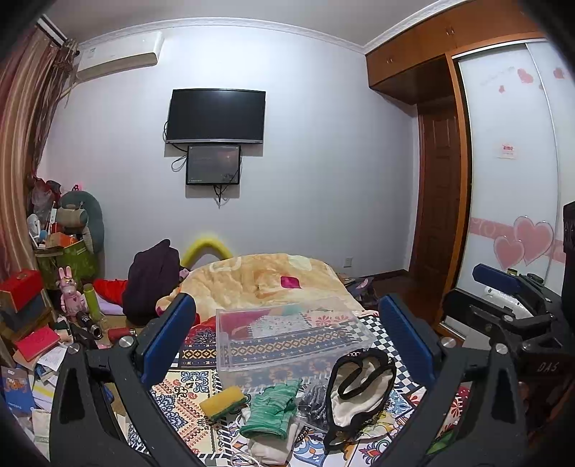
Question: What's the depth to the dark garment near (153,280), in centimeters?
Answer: 79.2 cm

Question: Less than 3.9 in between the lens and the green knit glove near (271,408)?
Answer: no

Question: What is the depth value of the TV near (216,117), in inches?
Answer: 55.2 in

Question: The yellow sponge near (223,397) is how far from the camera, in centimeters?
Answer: 22.8 cm

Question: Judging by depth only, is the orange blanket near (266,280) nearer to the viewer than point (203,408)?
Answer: no

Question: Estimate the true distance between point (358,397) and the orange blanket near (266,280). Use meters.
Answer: 0.708 m

